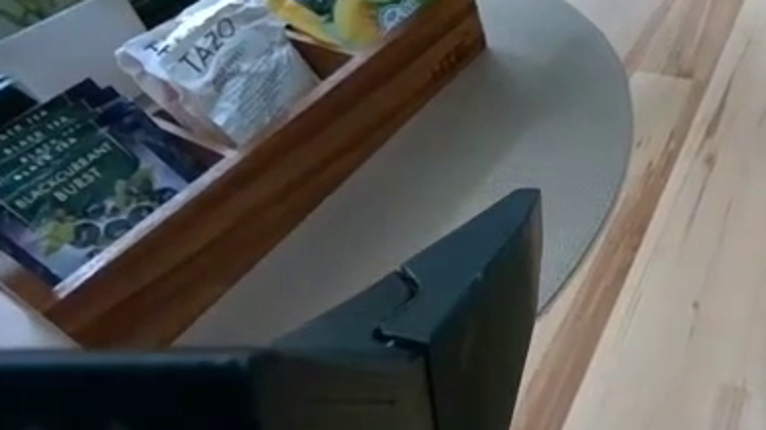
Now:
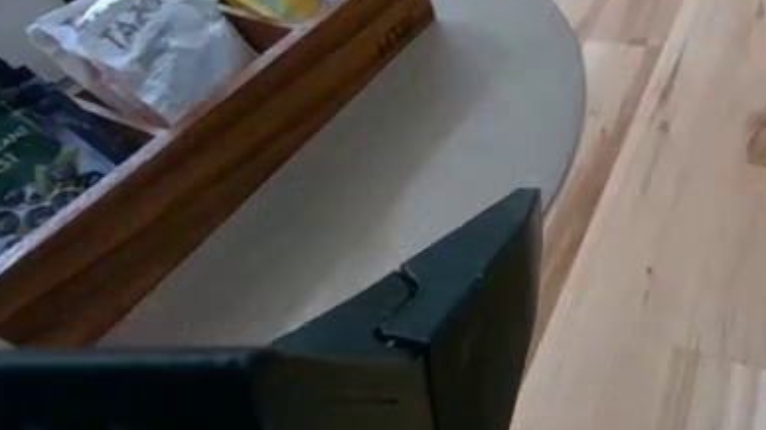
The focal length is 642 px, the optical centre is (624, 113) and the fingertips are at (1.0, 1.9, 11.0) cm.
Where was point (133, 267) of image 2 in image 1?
[199, 279]
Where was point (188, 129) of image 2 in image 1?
[254, 150]
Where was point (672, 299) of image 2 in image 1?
[719, 335]
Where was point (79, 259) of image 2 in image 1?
[151, 271]
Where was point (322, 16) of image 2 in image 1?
[380, 43]
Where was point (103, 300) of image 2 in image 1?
[172, 311]
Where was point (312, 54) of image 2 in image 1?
[370, 80]
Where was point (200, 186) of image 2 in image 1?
[263, 205]
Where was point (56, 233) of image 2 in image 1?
[132, 246]
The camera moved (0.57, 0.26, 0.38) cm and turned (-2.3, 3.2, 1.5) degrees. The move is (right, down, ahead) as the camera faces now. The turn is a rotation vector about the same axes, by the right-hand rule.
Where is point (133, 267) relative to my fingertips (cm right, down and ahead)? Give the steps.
Match in image 1: (199, 279)
Lens distortion: small
With the camera's turn undone = (199, 279) rotated by (2.3, -3.2, -1.5) degrees = (154, 270)
Parallax in x = 154 - 133 = 21 px
Pixels from centre = 154 - 624 = -470 px
Depth = (focal length * move right - pixels from centre * move ahead) / parallax = (642 * 0.57 - (-470) * 0.38) / 21 = (365.94 - (-178.6)) / 21 = 544.54 / 21 = 25.9 cm
Right of the camera ~ -20.1 cm
Down from the camera ~ 6.3 cm
Offset = (right, down, depth) - fingertips = (-20.1, 6.3, 25.9) - (1.0, 1.9, 11.0) = (-21.1, 4.4, 14.9) cm
Between the fingers? no
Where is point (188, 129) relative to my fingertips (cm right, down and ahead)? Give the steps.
Match in image 1: (254, 150)
Lens distortion: small, but the parallax is too slight for a reliable depth
Estimated depth ~ 26.2 cm
Right of the camera ~ -18.0 cm
Down from the camera ~ 0.6 cm
Offset = (right, down, depth) - fingertips = (-18.0, 0.6, 26.2) - (1.0, 1.9, 11.0) = (-19.0, -1.3, 15.2) cm
Between the fingers? no
